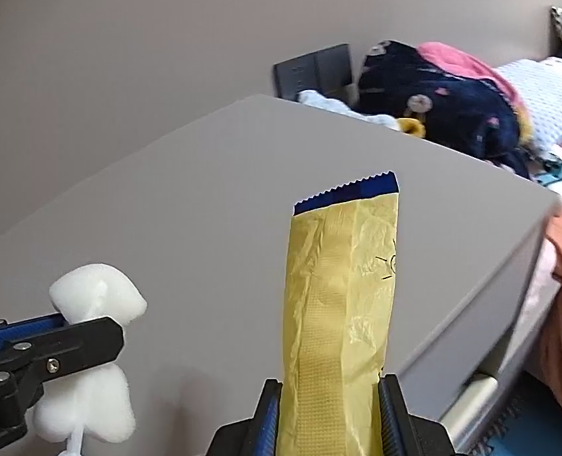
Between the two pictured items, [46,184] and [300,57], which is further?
[300,57]

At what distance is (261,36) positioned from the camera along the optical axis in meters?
0.620

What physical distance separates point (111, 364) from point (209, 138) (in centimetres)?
42.3

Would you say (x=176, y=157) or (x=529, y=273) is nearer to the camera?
(x=529, y=273)

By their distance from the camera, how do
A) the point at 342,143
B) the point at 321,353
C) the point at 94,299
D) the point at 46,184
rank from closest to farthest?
the point at 321,353
the point at 94,299
the point at 342,143
the point at 46,184

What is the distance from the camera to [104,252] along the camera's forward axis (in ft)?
1.235

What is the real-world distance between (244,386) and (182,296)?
0.101 meters

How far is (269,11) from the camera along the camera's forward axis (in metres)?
0.606

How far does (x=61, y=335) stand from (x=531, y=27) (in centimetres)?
164.2

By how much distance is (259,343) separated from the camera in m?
0.255

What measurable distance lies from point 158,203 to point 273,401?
359 mm

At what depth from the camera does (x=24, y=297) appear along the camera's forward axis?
1.149 ft

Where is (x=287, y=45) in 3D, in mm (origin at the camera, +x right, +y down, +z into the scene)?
(4, -318, 657)

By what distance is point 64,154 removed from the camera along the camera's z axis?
1.654 feet

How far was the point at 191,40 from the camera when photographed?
55.3cm

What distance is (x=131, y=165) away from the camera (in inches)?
20.92

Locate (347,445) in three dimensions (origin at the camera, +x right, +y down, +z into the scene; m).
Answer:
(0.015, 0.053, 0.088)

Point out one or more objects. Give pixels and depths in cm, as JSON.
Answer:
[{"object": "wrapper", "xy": [343, 346], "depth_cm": 10.9}]
